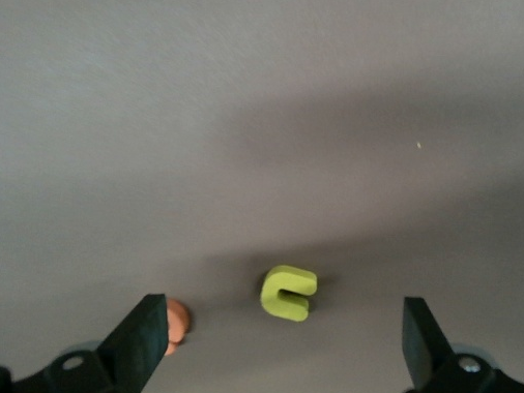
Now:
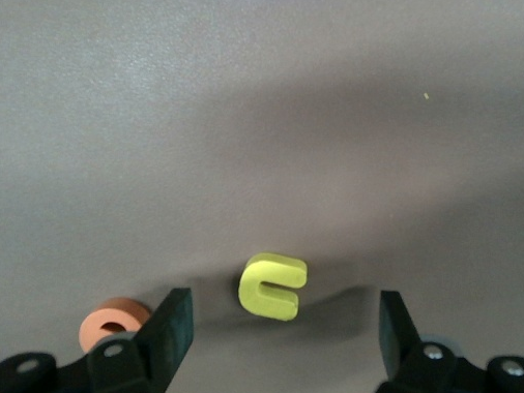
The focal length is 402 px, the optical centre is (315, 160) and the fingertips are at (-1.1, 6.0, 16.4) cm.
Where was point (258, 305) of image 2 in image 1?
[276, 308]
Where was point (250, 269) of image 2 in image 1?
[271, 278]
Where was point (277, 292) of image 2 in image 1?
[292, 298]
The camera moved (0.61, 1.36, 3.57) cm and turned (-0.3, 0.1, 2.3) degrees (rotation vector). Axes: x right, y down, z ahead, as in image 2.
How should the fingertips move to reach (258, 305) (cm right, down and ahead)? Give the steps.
In image 1: (276, 308)
Lens distortion: small
Corrected for the turn = (276, 308) rotated by (0.3, -0.1, -2.3) degrees = (281, 307)
Parallax in x = 281 - 258 = 23 px
Pixels from centre = 281 - 315 = -34 px
Depth = (focal length × move right - pixels from centre × move ahead) / parallax = (402 × 0.61 - (-34) × 3.57) / 23 = (245.22 - (-121.38)) / 23 = 366.6 / 23 = 15.9 cm
Right of the camera = (x - centre x) × depth / focal length = (258 - 315) × 15.9 / 402 = -2.3 cm
Down from the camera = (y - centre y) × depth / focal length = (305 - 160) × 15.9 / 402 = 5.7 cm
Offset = (right, down, depth) - fingertips = (-2.3, 5.7, 15.9) - (-1.1, 6.0, 16.4) = (-1.2, -0.3, -0.5) cm
Between the fingers? yes
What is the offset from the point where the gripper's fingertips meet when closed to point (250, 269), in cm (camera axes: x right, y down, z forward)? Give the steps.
In image 1: (271, 278)
Lens distortion: small
Corrected for the turn = (271, 278) rotated by (0.3, -0.1, -2.3) degrees = (275, 277)
Parallax in x = 275 - 250 = 25 px
Pixels from centre = 275 - 315 = -40 px
Depth = (focal length × move right - pixels from centre × move ahead) / parallax = (402 × 0.61 - (-40) × 3.57) / 25 = (245.22 - (-142.8)) / 25 = 388.02 / 25 = 15.5 cm
Right of the camera = (x - centre x) × depth / focal length = (250 - 315) × 15.5 / 402 = -2.5 cm
Down from the camera = (y - centre y) × depth / focal length = (269 - 160) × 15.5 / 402 = 4.2 cm
Offset = (right, down, depth) - fingertips = (-2.5, 4.2, 15.5) - (-1.1, 6.0, 16.4) = (-1.4, -1.8, -0.9) cm
Between the fingers? no
